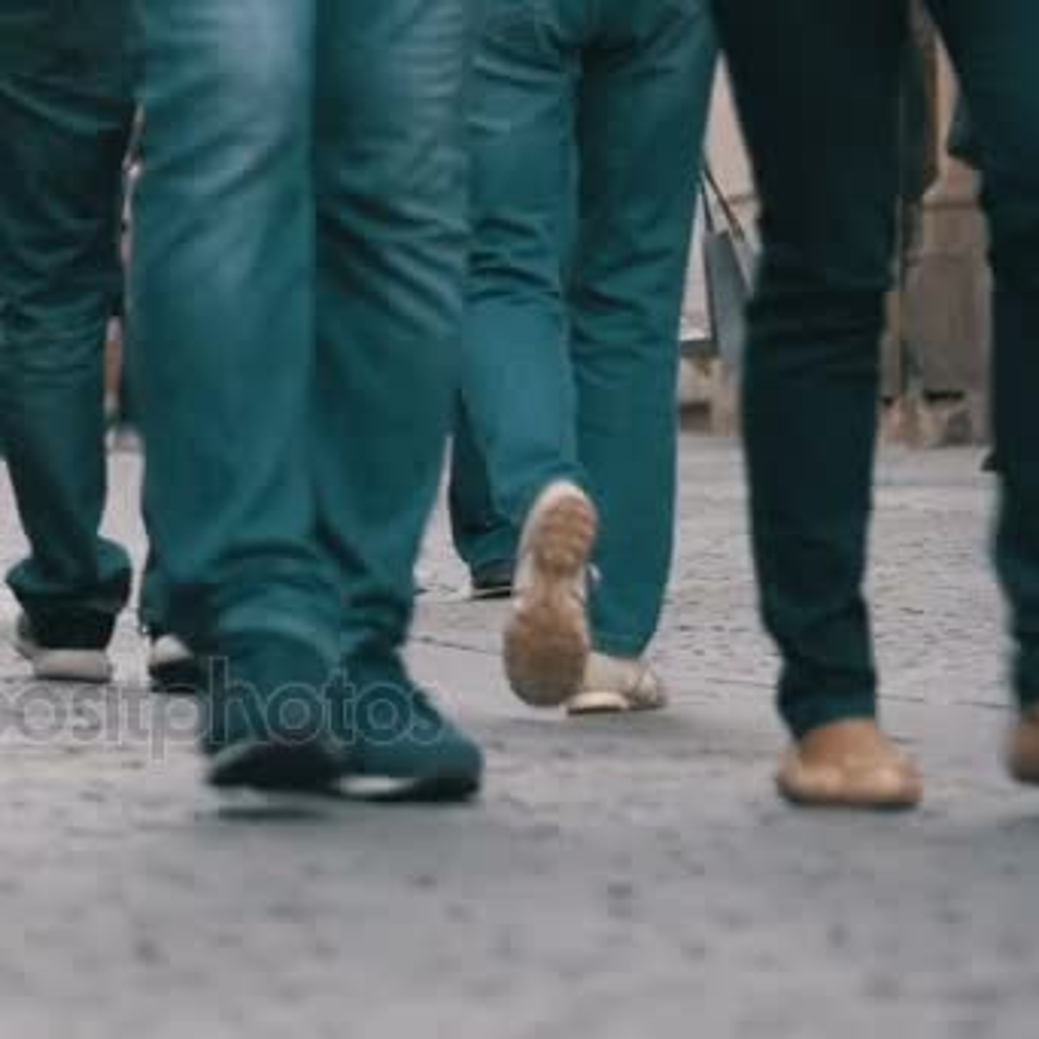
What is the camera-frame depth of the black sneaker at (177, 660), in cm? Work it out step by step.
Edge pixels: (171, 633), (171, 694)
Actual size parallel to the image plane ~ 8.9 cm
Apparent size = 694 - 633 = 61 px
Focal length ~ 8300 px
Depth = focal length * actual size / apparent size = 8300 * 8.9 / 61 = 1211.0 cm
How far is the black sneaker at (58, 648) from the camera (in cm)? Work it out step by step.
Edge pixels: (15, 639), (112, 639)
Actual size parallel to the image plane ~ 15.2 cm
Apparent size = 112 - 15 = 97 px
Depth = focal length * actual size / apparent size = 8300 * 15.2 / 97 = 1300.6 cm
